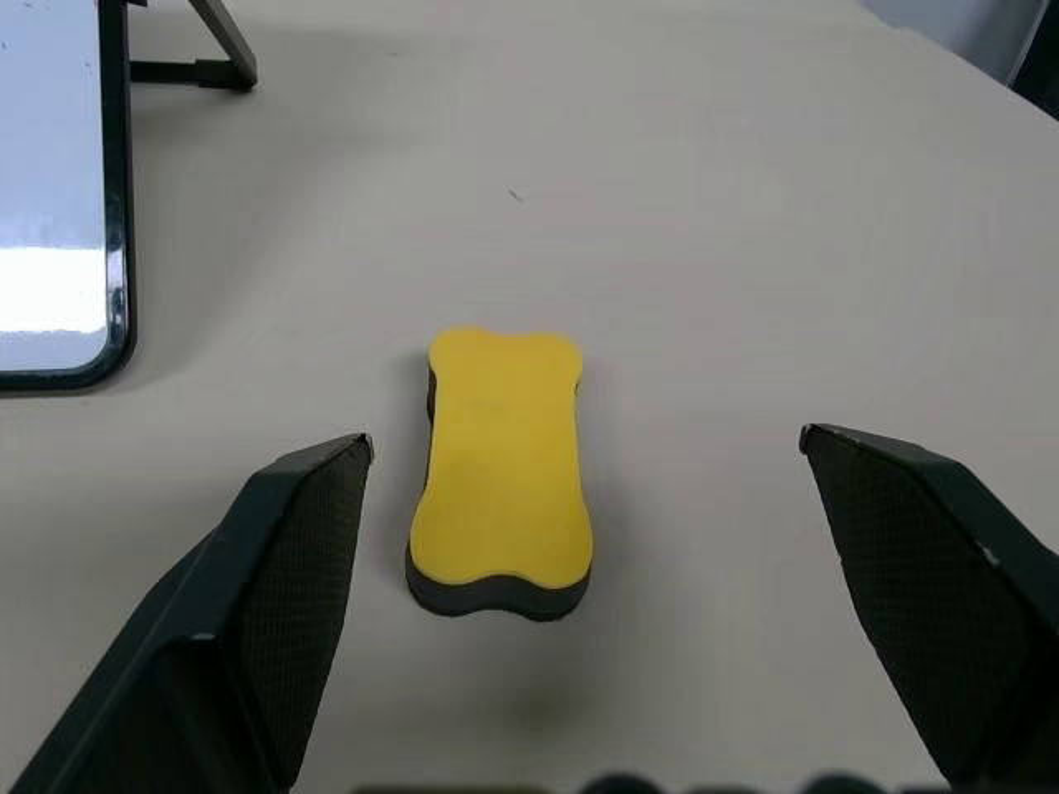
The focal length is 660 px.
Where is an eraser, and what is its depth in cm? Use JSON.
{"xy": [498, 472], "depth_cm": 13.4}
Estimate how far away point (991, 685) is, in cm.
6.3
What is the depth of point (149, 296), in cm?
17.3
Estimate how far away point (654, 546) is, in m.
0.140
